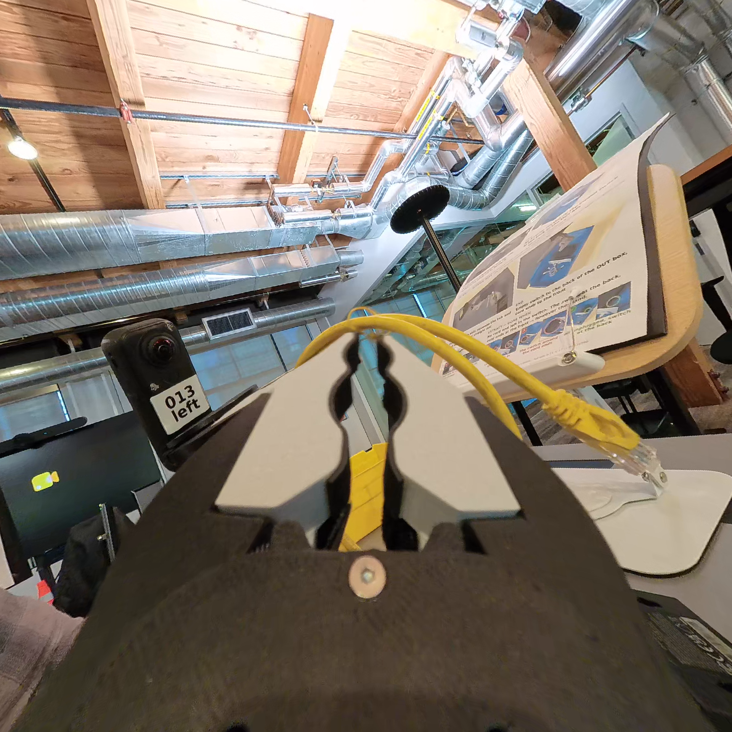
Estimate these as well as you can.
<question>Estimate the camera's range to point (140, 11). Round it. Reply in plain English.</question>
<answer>Seen from the camera, point (140, 11) lies at a depth of 1.7 m.</answer>
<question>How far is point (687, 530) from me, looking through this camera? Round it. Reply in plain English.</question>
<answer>The depth at point (687, 530) is 0.3 m.</answer>
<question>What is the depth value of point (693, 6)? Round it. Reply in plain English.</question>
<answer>From where the picture was taken, point (693, 6) is about 2.1 m away.</answer>
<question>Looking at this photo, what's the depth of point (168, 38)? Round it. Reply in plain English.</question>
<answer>Point (168, 38) sits 1.9 m from the camera.</answer>
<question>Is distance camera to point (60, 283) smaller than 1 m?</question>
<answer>No.</answer>
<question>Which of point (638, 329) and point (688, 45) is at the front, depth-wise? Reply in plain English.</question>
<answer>Between point (638, 329) and point (688, 45), the one closer to the camera is point (638, 329).</answer>
